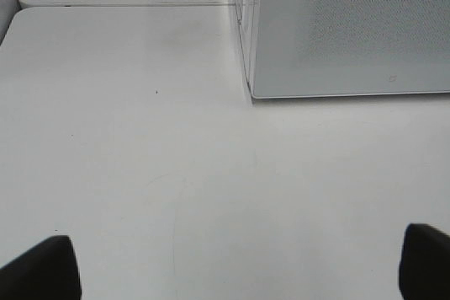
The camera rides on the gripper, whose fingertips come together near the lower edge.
- fingertip distance (the microwave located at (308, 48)): 44 centimeters
